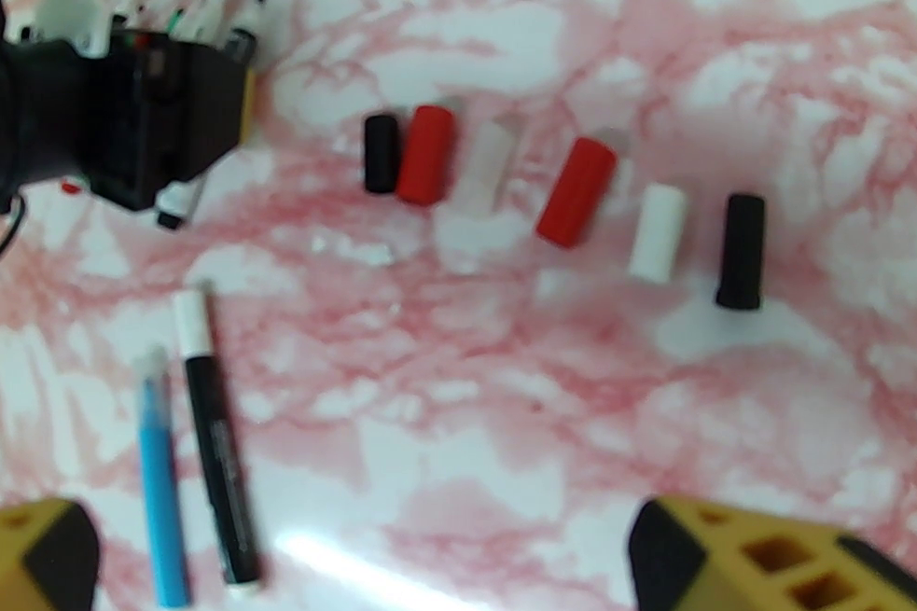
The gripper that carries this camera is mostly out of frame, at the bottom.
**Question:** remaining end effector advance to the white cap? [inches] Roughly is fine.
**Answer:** 7

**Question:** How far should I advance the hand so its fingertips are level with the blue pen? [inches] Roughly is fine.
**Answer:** 5

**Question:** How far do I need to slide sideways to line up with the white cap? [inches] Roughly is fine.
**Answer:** 3 left

